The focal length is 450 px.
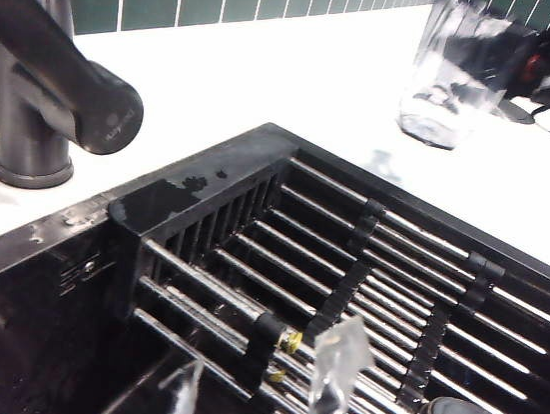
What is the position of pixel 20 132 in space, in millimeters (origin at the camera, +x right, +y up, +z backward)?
(-149, 44, -274)

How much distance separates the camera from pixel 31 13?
7.31 inches

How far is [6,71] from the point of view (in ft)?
0.838

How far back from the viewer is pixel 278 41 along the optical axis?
0.643 meters

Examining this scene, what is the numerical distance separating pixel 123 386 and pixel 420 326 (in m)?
0.250

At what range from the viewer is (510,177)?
549 millimetres

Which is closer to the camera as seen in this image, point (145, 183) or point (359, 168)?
point (145, 183)

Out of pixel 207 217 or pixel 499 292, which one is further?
pixel 499 292

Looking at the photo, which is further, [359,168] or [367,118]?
[367,118]

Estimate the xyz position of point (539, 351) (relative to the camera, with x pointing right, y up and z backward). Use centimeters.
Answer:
(22.2, -12.1, -37.4)

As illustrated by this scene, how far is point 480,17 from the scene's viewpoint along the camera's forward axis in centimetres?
34.7

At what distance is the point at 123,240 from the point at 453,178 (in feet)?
1.211

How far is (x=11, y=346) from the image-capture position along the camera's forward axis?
0.867 ft

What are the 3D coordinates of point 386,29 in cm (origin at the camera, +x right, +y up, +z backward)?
(25.7, 40.7, -103.5)

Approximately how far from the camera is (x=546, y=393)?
0.354 m

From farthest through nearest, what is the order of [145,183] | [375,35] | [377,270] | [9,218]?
[375,35] > [377,270] > [145,183] > [9,218]

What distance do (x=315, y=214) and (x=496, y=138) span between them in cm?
37.7

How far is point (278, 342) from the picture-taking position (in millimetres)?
257

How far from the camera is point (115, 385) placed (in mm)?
364

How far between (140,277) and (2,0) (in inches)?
6.95

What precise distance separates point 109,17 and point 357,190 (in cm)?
26.7

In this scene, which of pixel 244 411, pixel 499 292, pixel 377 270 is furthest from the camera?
pixel 377 270

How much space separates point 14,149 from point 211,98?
248 millimetres
